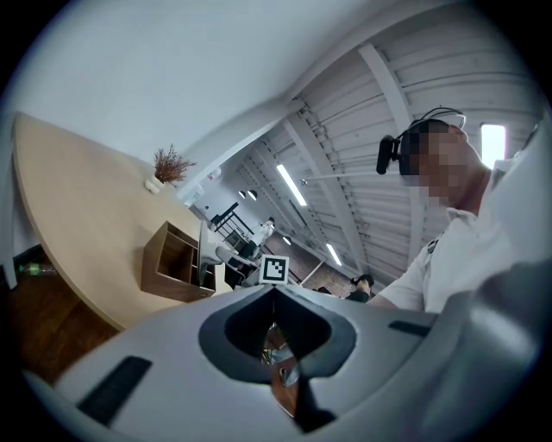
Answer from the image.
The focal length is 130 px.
What distance is point (269, 150) from the camera at?
a) 0.34m
b) 3.46m
c) 1.60m
d) 0.74m
=> b
What distance is point (242, 162) from the camera at?
a) 4.48m
b) 2.86m
=> a
What distance is point (291, 174) from the camera at?
a) 3.59m
b) 2.37m
=> a
What distance is point (340, 243) from the camera at?
a) 4.14m
b) 0.80m
c) 1.39m
d) 2.40m
=> a
